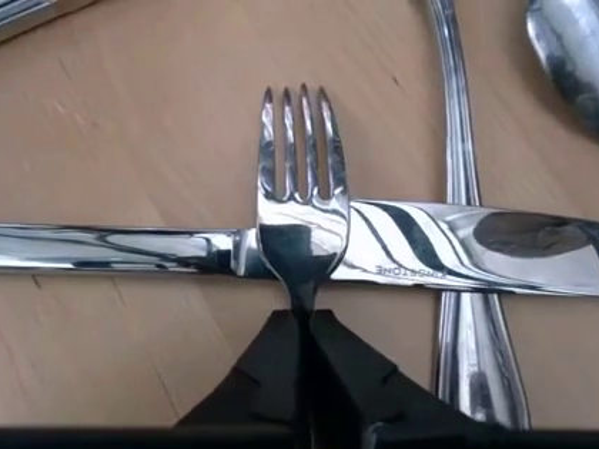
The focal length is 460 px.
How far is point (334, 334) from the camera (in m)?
0.088
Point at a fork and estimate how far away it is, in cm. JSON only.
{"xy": [303, 220], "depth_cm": 9.8}
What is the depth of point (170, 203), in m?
0.106
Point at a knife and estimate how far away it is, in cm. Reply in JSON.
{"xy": [438, 247], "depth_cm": 9.8}
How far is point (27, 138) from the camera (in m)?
0.108
